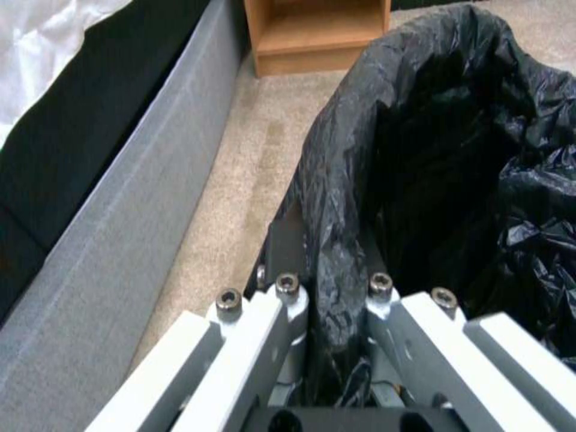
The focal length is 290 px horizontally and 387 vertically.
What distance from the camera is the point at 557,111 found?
0.492 ft

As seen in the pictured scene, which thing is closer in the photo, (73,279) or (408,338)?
(408,338)

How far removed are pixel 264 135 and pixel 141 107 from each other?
1.037 ft

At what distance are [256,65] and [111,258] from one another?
662 mm

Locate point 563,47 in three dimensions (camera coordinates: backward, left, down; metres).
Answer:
(-0.799, -0.754, -0.344)

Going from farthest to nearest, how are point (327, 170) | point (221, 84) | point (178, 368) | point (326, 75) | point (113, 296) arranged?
point (326, 75) → point (221, 84) → point (113, 296) → point (327, 170) → point (178, 368)

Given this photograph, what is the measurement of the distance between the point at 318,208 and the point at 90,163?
45.2 centimetres

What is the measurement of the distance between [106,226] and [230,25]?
2.105ft

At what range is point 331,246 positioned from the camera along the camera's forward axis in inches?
3.76

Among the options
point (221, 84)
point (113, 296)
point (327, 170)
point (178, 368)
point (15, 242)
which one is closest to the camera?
point (178, 368)

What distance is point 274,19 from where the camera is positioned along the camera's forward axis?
1.01m

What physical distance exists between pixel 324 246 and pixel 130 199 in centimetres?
44.8

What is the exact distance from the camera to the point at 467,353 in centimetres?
6.7

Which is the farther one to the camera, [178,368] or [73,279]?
[73,279]

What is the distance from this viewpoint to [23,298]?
13.43 inches

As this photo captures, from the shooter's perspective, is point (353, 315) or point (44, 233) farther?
point (44, 233)

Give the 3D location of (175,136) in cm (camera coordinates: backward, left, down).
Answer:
(-57.2, 22.0, -11.5)

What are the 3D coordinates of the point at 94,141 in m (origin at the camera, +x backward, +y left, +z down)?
(-0.437, 0.291, -0.083)

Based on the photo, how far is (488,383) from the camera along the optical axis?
0.200 feet

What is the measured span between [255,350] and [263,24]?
1.01 meters

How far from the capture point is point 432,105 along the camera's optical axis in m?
0.15

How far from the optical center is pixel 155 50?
22.64 inches

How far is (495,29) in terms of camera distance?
14.0 centimetres
